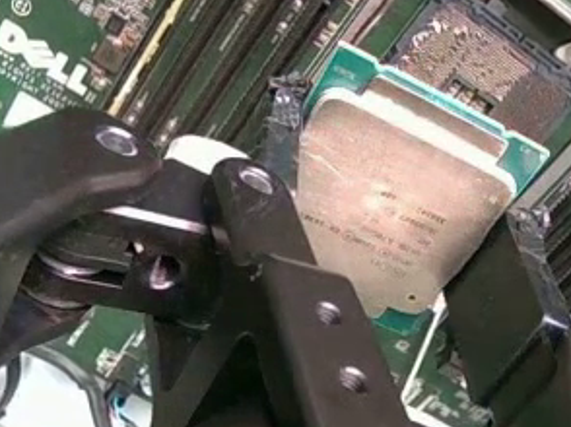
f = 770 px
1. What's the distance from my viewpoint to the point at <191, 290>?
The depth is 4.5 inches.
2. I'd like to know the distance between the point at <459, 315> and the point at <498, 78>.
Close to 3.4 inches.
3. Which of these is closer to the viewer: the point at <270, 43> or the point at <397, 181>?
Going with the point at <397, 181>.
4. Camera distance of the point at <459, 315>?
Roughly 5.6 inches.
